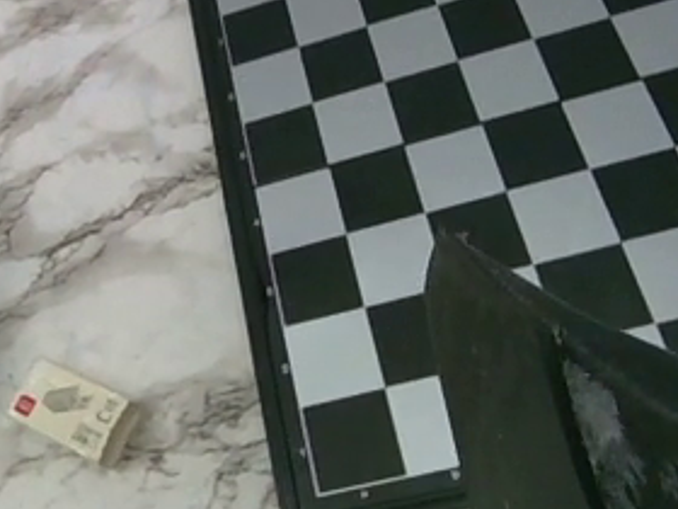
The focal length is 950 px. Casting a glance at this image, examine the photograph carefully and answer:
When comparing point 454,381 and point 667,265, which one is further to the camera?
point 667,265

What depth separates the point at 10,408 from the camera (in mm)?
427

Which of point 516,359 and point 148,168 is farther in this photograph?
point 148,168

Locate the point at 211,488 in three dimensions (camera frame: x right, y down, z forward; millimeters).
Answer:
(-55, 99, 416)

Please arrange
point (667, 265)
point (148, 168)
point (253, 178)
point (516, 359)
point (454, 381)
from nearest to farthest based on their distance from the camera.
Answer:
1. point (516, 359)
2. point (454, 381)
3. point (667, 265)
4. point (253, 178)
5. point (148, 168)

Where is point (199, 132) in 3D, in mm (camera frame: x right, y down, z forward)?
(-73, -64, 491)

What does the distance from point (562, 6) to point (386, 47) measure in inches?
3.32

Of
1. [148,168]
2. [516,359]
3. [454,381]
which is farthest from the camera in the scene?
[148,168]

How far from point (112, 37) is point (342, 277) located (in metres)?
0.214

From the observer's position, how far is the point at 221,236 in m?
0.465

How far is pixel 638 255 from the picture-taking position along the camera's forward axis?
0.406 metres

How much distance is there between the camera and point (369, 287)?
41.9 cm

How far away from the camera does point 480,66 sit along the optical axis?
45.4cm

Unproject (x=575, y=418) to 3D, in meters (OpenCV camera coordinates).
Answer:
(0.023, 0.016, 0.100)

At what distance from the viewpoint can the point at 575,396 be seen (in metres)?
0.100

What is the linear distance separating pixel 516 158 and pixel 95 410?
21.7 centimetres

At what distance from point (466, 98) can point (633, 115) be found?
7.1 cm

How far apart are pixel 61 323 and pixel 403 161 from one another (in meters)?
0.182

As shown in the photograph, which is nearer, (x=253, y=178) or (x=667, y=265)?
(x=667, y=265)

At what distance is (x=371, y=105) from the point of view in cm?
45.6

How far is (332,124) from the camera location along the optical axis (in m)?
0.455

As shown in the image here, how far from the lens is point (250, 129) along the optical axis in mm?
462

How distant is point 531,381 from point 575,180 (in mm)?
326
